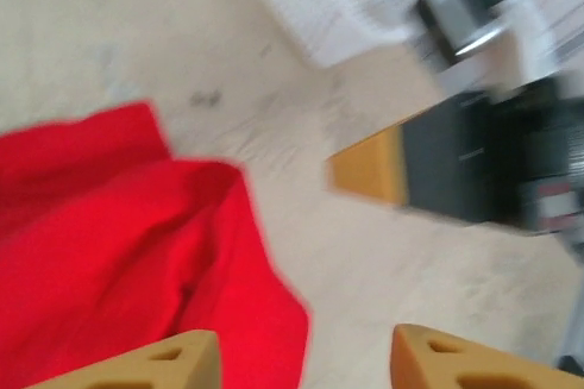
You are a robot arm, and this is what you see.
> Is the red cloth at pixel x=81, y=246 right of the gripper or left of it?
left
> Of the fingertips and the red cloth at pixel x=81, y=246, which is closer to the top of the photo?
the red cloth at pixel x=81, y=246
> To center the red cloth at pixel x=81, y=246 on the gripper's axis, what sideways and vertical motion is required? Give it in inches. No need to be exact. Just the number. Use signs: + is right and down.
[-5, 3]
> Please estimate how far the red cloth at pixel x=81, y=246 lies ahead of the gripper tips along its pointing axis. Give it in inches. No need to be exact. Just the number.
6
